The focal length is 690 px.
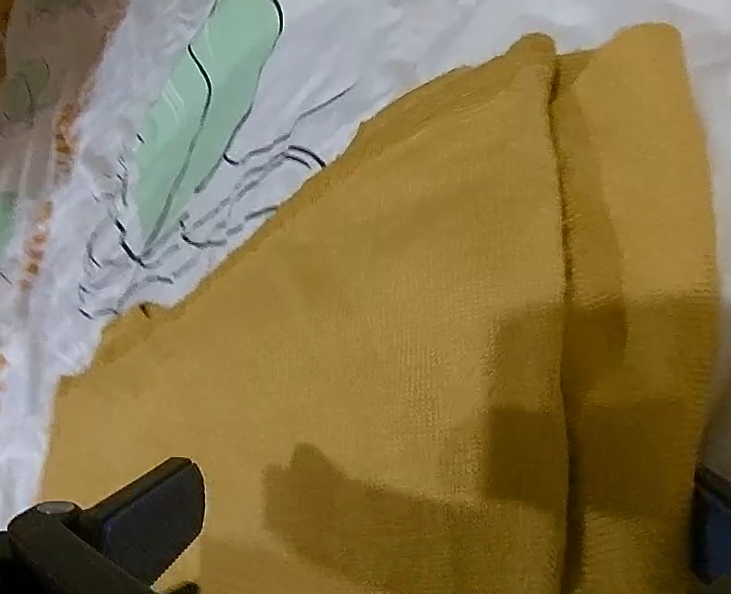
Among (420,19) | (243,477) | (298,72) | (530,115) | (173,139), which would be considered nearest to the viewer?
(530,115)

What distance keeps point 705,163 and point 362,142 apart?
0.139 meters

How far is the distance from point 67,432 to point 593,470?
1.312ft

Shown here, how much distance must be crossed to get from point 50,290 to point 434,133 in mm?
545

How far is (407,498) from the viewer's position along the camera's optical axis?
0.165 meters

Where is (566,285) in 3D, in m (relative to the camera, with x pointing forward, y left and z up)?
(0.145, -0.043, 0.003)

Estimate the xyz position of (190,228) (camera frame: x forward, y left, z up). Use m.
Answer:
(0.403, 0.105, 0.041)

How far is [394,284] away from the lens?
0.649 feet

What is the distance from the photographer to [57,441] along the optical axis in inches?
17.55

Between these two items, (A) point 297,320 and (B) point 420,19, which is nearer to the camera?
(A) point 297,320

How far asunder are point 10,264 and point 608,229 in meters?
0.939

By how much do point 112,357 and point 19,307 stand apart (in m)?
0.401

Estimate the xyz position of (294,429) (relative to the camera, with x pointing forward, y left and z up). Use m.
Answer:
(0.216, 0.023, -0.042)

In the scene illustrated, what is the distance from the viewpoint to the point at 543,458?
134 millimetres

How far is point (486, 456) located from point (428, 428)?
0.92 inches

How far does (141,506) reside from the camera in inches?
4.29

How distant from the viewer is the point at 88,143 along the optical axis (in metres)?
0.754

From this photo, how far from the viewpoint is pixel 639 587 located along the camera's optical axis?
0.366ft

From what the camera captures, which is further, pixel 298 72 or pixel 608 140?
pixel 298 72

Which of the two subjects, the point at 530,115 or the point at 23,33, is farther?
the point at 23,33

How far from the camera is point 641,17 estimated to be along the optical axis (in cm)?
17.3

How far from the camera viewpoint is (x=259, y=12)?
1.372ft

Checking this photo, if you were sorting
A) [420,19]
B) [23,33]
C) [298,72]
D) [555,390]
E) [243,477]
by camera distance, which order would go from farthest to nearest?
[23,33] > [298,72] > [420,19] > [243,477] > [555,390]
